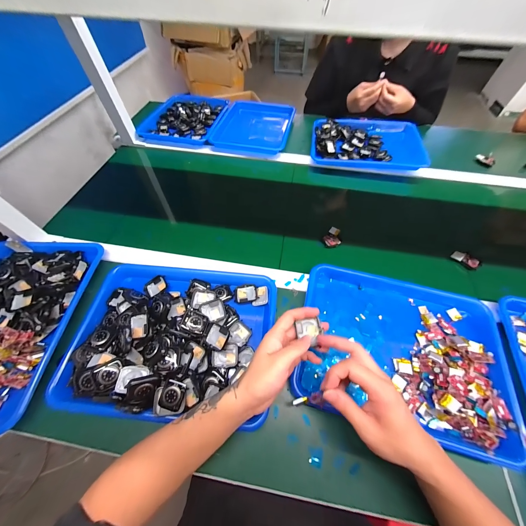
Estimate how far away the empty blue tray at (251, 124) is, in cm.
80.2
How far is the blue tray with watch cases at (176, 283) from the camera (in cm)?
37.8
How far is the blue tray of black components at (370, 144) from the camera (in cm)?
72.4
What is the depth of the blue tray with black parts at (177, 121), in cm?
80.2
